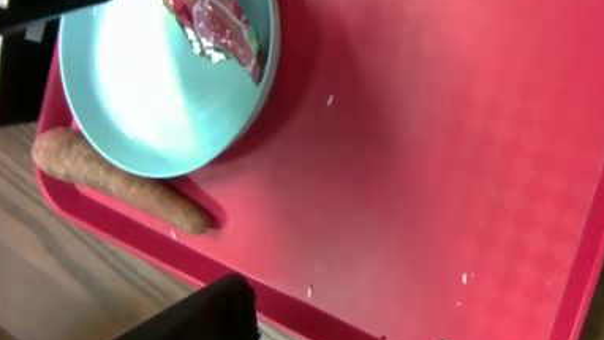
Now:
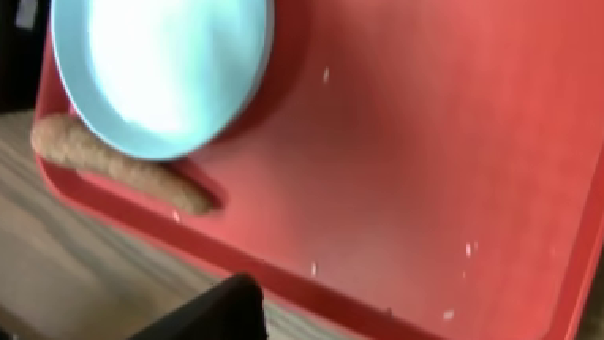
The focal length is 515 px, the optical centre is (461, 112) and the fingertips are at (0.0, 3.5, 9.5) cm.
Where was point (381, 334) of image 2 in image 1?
out of view
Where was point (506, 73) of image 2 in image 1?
[507, 104]
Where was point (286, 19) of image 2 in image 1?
[292, 44]
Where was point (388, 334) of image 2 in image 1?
out of view
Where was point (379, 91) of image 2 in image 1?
[380, 118]
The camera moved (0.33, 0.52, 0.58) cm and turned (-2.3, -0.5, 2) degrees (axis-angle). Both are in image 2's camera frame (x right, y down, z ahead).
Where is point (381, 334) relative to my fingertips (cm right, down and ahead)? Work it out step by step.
In image 1: out of view, so can't triangulate
Depth: about 30.0 cm
Right of the camera = (x - centre x) * depth / focal length = (381 - 461) * 30.0 / 515 = -4.7 cm
Down from the camera = (y - centre y) * depth / focal length = (334 - 112) * 30.0 / 515 = 12.9 cm
Offset = (right, down, depth) - fingertips = (-4.7, 12.9, 30.0) - (0.0, 3.5, 9.5) = (-4.7, 9.4, 20.5) cm
Between the fingers? no
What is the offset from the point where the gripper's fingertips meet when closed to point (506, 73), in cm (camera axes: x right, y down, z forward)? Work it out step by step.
In image 1: (507, 104)
Lens distortion: small
Corrected for the turn = (507, 104) rotated by (2.3, 0.5, -2) degrees = (511, 82)
Shift in y = 82 - 73 = 9 px, too small to triangulate
Depth: about 28.0 cm
Right of the camera = (x - centre x) * depth / focal length = (506 - 461) * 28.0 / 515 = 2.4 cm
Down from the camera = (y - centre y) * depth / focal length = (73 - 112) * 28.0 / 515 = -2.1 cm
Offset = (right, down, depth) - fingertips = (2.4, -2.1, 28.0) - (0.0, 3.5, 9.5) = (2.4, -5.6, 18.5) cm
Between the fingers? no
